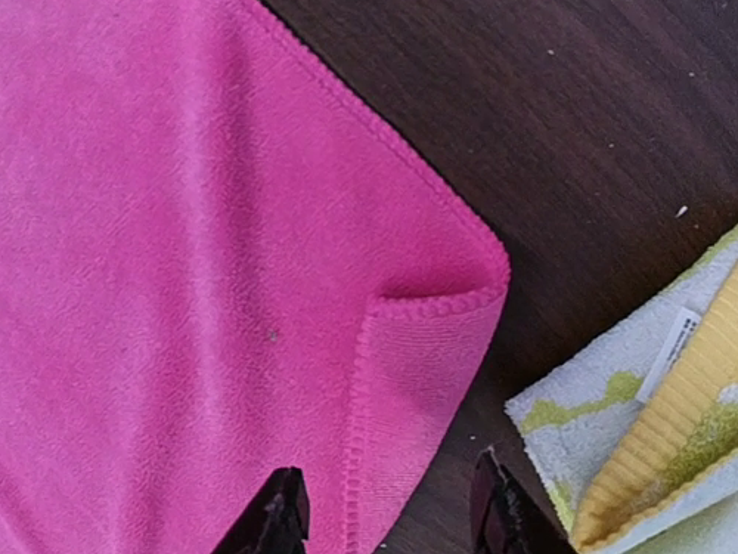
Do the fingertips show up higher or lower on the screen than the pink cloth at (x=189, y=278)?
lower

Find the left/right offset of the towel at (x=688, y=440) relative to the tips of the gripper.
right by 8.5 cm

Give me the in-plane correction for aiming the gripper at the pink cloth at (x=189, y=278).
left by 6.4 cm and up by 0.9 cm

